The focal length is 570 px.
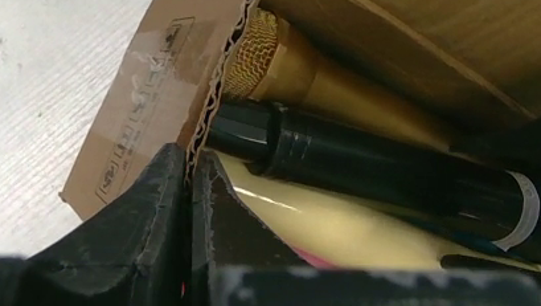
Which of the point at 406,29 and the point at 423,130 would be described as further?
the point at 423,130

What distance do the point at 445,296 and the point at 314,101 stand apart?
0.755 ft

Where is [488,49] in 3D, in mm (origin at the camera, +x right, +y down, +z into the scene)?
(86, -42, 234)

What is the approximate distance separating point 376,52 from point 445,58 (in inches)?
1.14

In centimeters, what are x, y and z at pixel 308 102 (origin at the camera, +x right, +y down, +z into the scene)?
(1.7, -2.3, 26.1)

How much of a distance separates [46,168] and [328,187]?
213mm

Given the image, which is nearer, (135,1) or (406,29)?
(406,29)

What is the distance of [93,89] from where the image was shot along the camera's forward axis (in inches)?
14.86

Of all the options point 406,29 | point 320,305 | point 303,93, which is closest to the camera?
point 320,305

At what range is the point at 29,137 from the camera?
14.60 inches

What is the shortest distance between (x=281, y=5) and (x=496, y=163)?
0.133 metres

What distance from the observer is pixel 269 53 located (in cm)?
24.2

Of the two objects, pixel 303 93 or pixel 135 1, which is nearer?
pixel 303 93

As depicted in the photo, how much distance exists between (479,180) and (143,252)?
22.3 centimetres

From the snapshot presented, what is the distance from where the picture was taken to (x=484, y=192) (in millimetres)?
272

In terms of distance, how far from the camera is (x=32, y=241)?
37.6cm

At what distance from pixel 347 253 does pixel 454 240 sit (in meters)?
0.055

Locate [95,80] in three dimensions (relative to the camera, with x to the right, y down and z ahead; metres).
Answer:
(-0.119, -0.049, 0.377)

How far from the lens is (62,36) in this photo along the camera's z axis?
37.1cm

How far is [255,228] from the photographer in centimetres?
9.3

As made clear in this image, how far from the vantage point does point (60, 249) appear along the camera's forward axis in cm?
8.1

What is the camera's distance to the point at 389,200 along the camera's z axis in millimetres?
263

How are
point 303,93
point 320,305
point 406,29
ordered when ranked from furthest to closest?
point 303,93 > point 406,29 > point 320,305
